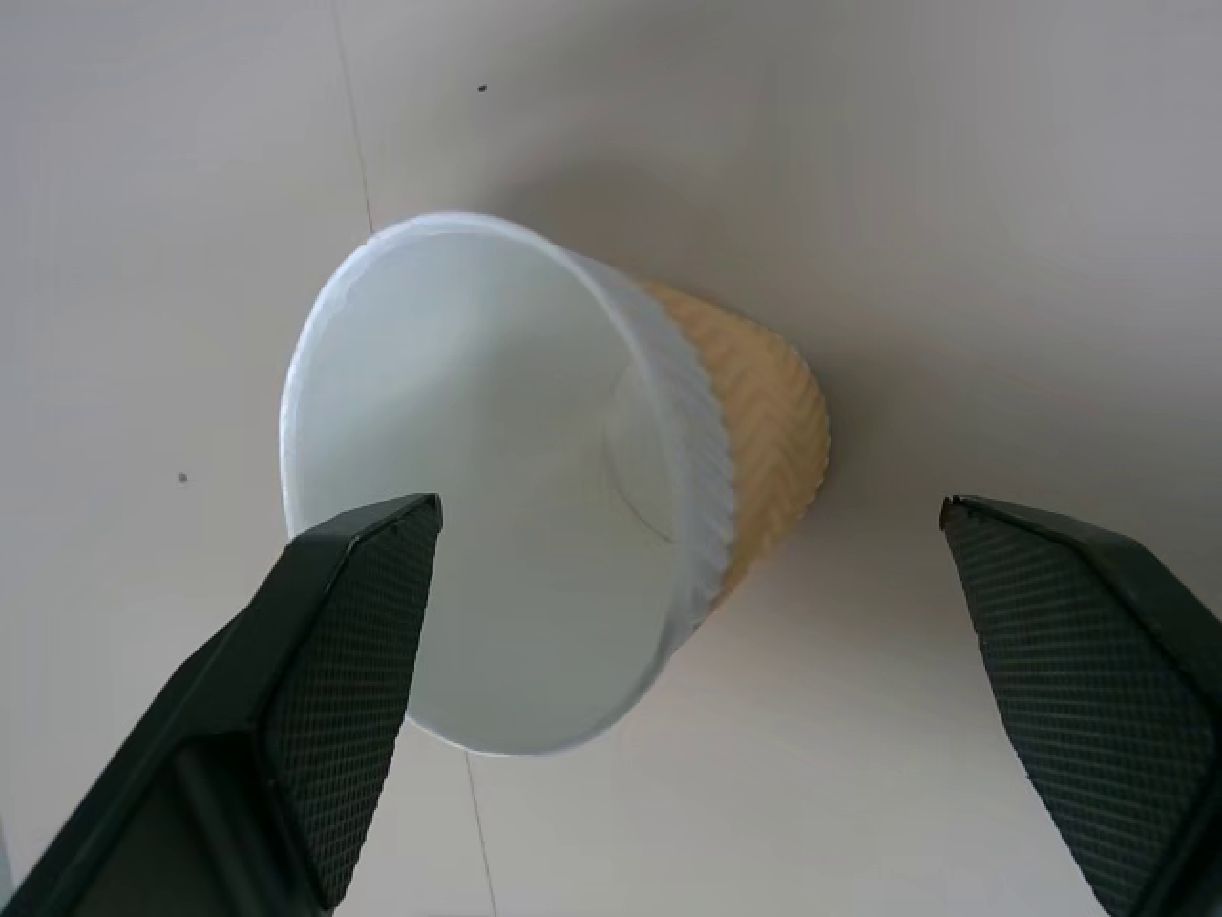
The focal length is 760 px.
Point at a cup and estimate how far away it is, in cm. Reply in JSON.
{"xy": [554, 478], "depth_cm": 16.5}
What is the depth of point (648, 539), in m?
0.168
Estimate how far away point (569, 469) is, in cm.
16.7
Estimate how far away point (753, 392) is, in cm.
12.2
